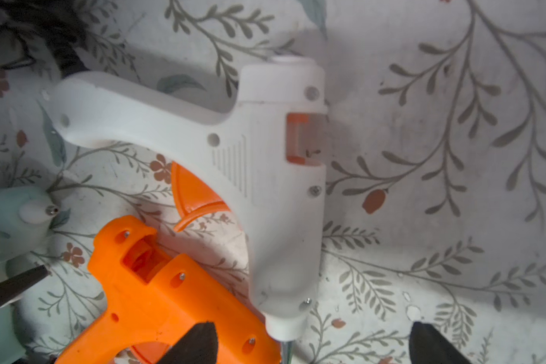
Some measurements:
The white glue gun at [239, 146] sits 7.1 centimetres from the gripper's fingertips.
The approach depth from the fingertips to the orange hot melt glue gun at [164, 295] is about 2.4 centimetres.
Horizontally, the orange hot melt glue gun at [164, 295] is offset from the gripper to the left.
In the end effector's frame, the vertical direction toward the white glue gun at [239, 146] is up.
